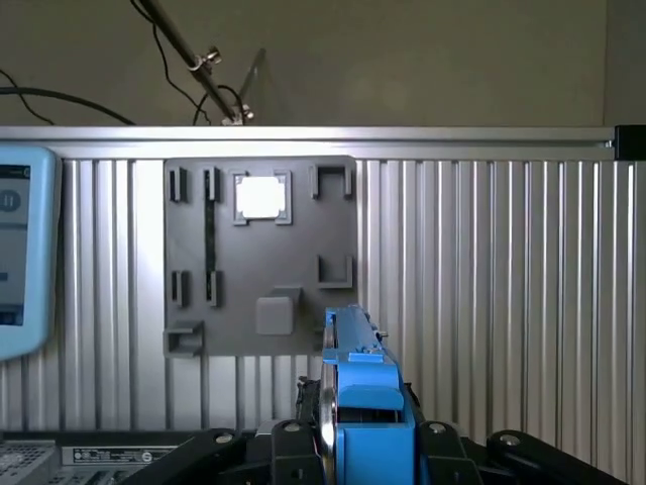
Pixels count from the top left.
Nearer to camera: the light-blue pendant seen at (20,253), or pixel (382,17)? -> light-blue pendant seen at (20,253)
What is the depth value of the small square CPU chip seen at (261,197) in centimeters? Digits only. -> 41.5
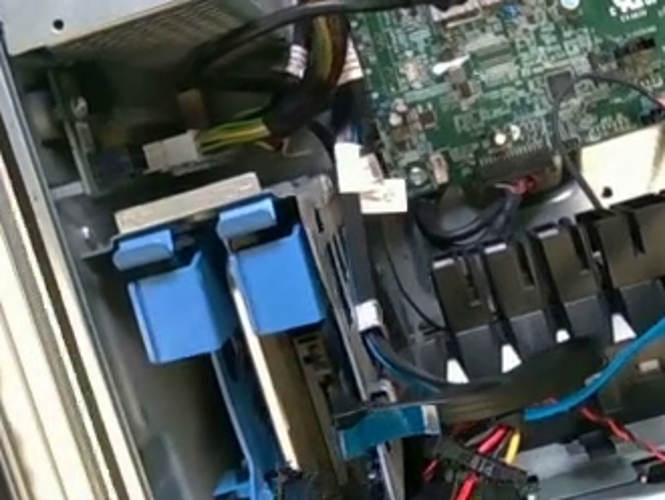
Nearer to camera: pixel (599,53), or pixel (281,202)? -> pixel (281,202)
What is the depth value of pixel (504,115) in centimeters? Digits only. -> 35.7
